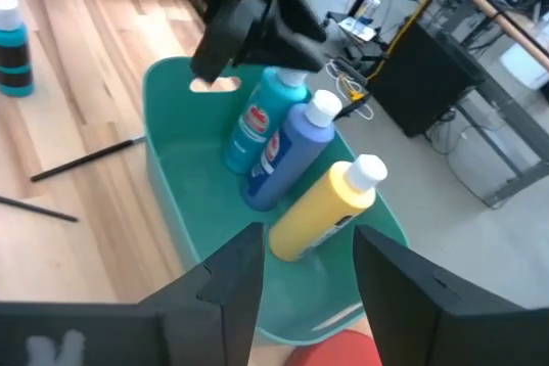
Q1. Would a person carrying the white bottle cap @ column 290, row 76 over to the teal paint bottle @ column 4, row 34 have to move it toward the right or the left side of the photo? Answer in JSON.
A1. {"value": "left"}

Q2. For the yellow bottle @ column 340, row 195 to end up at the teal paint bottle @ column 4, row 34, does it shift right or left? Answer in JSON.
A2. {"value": "left"}

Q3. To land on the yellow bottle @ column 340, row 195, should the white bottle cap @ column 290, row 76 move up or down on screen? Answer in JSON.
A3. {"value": "down"}

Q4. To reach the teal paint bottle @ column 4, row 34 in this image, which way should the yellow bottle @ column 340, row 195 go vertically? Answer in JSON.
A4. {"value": "up"}

